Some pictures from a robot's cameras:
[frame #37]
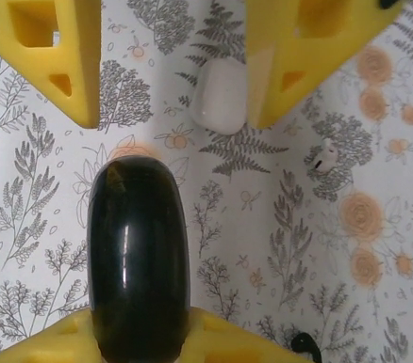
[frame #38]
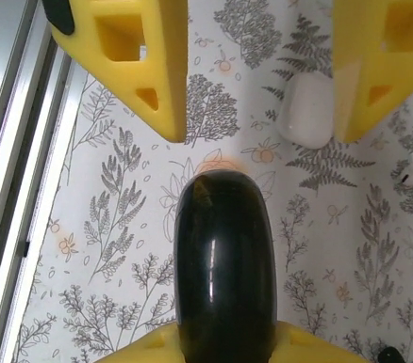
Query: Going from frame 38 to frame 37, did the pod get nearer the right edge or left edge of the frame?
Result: left edge
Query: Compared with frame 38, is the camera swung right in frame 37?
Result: yes
